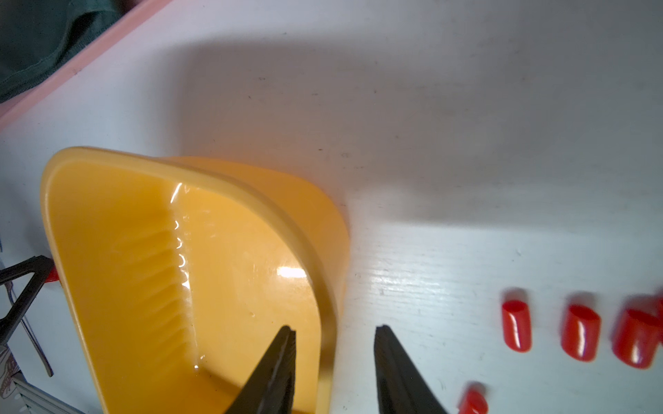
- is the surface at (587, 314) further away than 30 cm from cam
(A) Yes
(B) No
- B
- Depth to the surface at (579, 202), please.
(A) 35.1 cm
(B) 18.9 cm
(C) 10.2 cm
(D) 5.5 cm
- C
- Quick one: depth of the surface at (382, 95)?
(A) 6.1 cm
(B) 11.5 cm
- B
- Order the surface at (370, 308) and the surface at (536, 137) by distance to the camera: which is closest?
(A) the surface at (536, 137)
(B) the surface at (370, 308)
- A
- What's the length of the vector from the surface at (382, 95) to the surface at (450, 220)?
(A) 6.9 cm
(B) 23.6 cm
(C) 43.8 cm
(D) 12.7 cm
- A
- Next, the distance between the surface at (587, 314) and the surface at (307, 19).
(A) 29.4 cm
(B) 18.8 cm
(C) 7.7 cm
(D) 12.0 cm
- B
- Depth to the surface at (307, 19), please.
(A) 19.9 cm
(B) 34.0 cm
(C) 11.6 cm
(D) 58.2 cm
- C
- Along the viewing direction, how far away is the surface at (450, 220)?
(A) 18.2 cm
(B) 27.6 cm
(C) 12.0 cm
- C
